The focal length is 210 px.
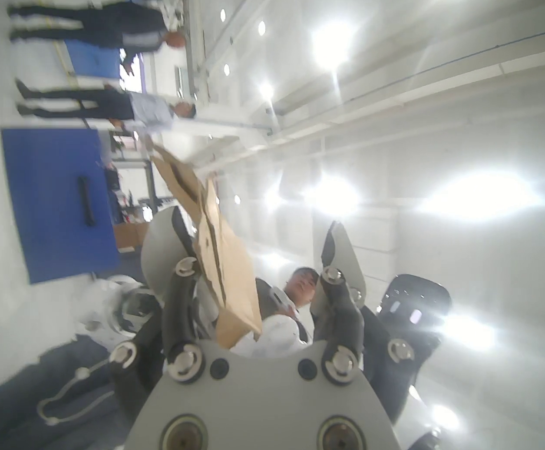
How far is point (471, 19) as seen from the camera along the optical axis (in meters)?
2.28

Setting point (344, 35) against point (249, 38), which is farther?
point (249, 38)

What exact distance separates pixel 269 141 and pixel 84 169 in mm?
5676

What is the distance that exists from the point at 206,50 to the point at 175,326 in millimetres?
6670

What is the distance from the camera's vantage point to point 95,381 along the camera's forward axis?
64.1cm

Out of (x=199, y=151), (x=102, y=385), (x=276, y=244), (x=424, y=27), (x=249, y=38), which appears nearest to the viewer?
(x=102, y=385)

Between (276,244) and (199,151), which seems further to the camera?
(199,151)

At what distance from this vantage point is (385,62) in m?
3.46

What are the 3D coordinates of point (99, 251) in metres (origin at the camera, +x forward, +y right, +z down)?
(0.553, -0.486, 0.073)

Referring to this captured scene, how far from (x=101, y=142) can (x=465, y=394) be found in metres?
5.71

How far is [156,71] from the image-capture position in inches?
200.36

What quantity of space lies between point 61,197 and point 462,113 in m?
4.39

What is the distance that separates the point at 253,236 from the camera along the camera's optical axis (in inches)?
259.32

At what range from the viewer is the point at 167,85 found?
5024 millimetres

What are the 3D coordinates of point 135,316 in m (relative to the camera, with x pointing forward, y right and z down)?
(0.237, -0.164, 0.109)

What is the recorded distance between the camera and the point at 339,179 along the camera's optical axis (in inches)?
185.74

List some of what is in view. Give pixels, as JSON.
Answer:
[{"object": "carton", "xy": [222, 265]}]

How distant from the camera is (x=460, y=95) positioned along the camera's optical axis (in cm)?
291.3
